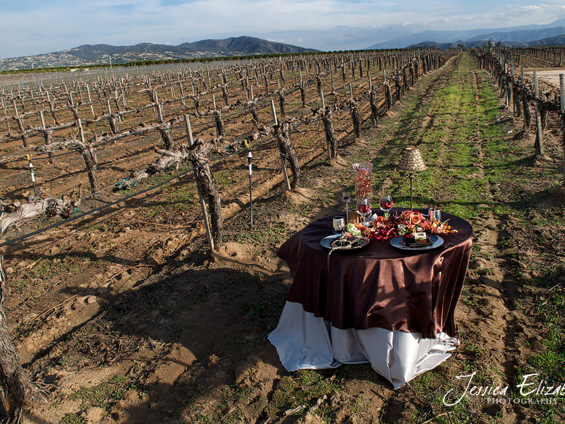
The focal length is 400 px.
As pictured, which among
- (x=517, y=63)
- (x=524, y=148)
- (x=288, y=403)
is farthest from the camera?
(x=517, y=63)

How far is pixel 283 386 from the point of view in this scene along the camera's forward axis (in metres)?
4.00

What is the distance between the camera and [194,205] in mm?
9980

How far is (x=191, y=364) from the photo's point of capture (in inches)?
179

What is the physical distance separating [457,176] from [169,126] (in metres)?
9.88

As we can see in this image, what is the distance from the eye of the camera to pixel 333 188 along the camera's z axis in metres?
10.0

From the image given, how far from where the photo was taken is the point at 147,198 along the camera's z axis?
1095 centimetres

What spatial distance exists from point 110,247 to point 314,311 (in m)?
5.63

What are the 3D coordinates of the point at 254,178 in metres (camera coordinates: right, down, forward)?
(-0.81, -1.00, 11.73)

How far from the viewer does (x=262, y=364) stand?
4285 mm

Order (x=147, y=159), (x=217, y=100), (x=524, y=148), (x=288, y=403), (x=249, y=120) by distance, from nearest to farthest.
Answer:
(x=288, y=403), (x=524, y=148), (x=147, y=159), (x=249, y=120), (x=217, y=100)

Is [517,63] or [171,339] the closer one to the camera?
[171,339]

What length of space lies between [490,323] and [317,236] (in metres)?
2.27

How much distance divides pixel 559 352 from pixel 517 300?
3.42ft

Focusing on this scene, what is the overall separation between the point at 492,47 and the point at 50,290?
63.9m

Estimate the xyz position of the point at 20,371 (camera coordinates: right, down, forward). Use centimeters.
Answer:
(-259, 158, 396)

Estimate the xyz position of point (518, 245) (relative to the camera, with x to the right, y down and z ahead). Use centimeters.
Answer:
(373, 54, 634)

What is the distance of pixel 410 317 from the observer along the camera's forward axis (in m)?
3.87

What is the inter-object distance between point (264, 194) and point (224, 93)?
49.2 feet

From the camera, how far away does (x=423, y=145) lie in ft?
42.6

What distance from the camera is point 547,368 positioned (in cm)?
388

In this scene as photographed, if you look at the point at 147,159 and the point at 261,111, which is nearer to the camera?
the point at 147,159

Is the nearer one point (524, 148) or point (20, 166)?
point (524, 148)
